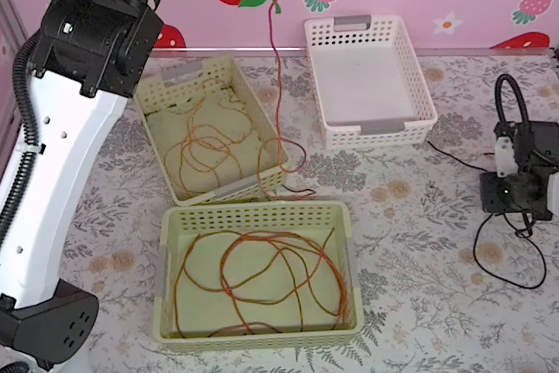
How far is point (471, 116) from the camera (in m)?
1.130
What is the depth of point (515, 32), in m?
1.238
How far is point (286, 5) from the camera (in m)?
1.181
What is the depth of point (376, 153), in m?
1.073
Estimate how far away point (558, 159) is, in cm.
79.7
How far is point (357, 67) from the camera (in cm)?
121.7
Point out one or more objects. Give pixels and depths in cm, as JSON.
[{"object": "small green basket", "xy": [212, 136], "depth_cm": 109.4}]
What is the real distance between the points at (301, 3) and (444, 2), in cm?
29.9
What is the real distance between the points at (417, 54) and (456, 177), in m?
0.252
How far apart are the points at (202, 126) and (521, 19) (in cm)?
71.7
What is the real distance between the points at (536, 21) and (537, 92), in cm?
15.8
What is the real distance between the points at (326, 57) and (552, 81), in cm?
47.7
